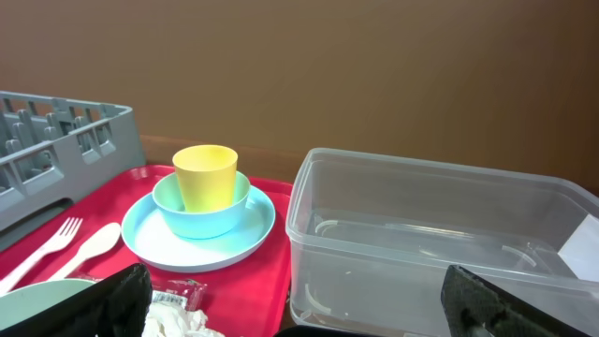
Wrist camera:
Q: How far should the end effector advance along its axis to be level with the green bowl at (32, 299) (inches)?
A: The forward offset of the green bowl at (32, 299) from the gripper's fingertips along the gripper's pointing direction is 3.9 inches.
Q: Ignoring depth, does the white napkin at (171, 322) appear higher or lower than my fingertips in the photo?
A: In the photo, the white napkin at (171, 322) appears lower than the fingertips.
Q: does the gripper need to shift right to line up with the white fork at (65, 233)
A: no
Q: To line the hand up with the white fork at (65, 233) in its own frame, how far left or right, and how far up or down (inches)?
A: In the gripper frame, pointing the fingers straight at the white fork at (65, 233) calls for a shift of 10.8 inches to the left and 5.8 inches down.
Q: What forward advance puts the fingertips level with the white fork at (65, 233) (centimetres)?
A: The forward offset of the white fork at (65, 233) from the gripper's fingertips along the gripper's pointing direction is 21.8 centimetres.
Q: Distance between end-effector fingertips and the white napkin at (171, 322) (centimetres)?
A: The straight-line distance between the gripper tips and the white napkin at (171, 322) is 18.4 centimetres.
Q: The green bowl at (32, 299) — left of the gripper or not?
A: yes
